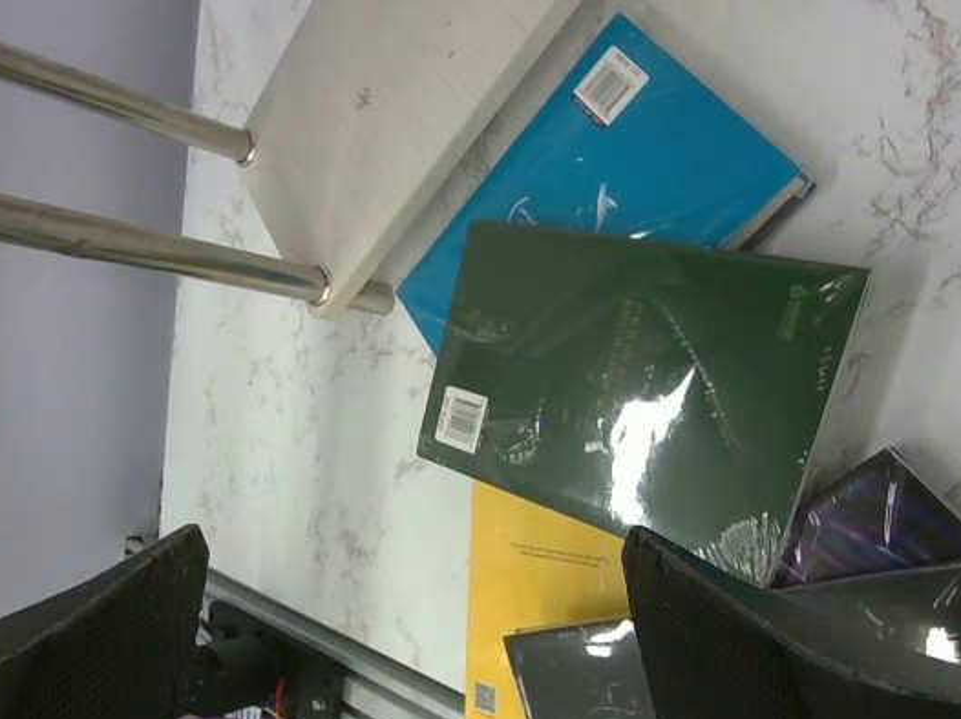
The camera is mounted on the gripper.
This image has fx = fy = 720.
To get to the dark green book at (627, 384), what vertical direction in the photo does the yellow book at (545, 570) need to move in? Up
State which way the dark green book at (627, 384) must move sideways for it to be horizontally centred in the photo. Left
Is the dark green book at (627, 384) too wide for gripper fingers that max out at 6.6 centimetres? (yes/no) Yes
